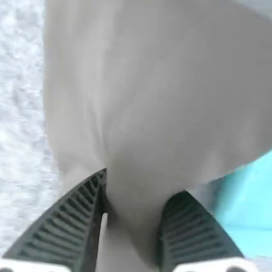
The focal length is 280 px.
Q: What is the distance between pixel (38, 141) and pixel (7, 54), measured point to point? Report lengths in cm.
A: Approximately 6.7 cm
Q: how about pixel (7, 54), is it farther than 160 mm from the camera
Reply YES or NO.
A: YES
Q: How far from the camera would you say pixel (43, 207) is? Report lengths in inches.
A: Approximately 9.6 in
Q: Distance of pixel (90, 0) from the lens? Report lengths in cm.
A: Approximately 18.4 cm
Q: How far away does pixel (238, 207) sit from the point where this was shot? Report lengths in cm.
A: Approximately 21.4 cm
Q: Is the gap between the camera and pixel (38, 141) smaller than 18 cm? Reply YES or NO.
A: NO
